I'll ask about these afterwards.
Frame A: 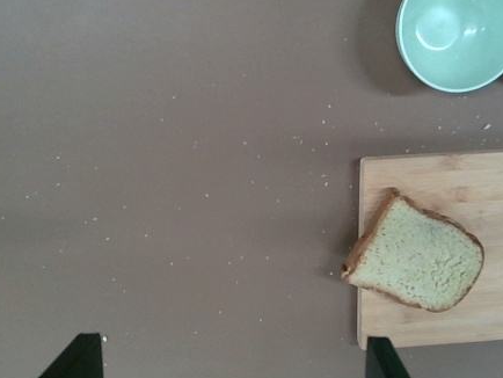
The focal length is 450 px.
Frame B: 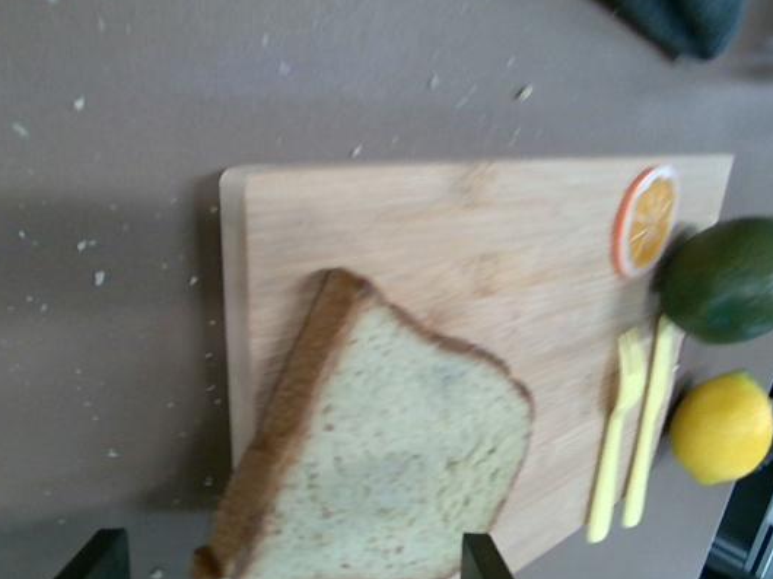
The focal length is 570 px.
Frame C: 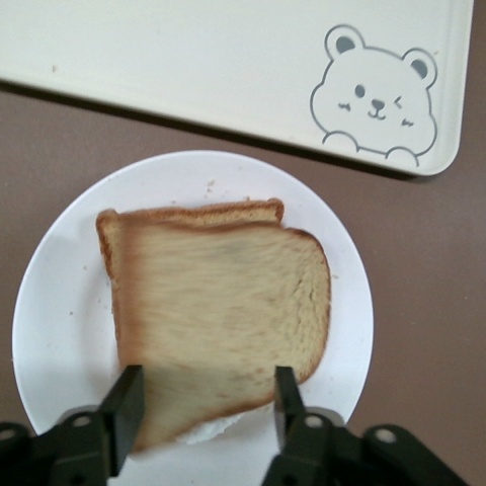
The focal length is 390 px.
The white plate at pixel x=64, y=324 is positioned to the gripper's left.
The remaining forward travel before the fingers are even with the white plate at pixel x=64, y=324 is 7.4 centimetres.
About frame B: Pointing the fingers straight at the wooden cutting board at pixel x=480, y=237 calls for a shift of 6.8 centimetres to the right and 9.3 centimetres up.
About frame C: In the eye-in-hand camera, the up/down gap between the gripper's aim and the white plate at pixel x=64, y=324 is 0.3 centimetres up.
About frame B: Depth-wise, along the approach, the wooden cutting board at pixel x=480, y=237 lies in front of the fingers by 7.2 centimetres.
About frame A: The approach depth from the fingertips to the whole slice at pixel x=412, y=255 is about 32.2 centimetres.
